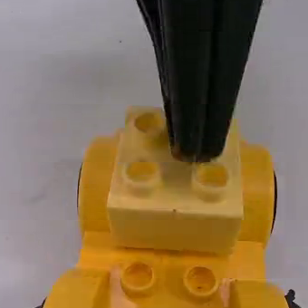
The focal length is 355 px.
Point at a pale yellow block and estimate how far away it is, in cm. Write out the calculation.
Pixel: (174, 226)
Edges: (112, 175), (243, 186)
Span in the image = sqrt((243 - 112)^2 + (186 - 175)^2) = 131 px
Real span ≈ 3.2 cm
Depth = focal length * real span / span in the image = 355 * 3.2 / 131 = 8.7 cm
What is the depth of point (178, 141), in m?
0.078
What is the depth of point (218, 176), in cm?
8.9
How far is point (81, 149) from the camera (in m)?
0.149
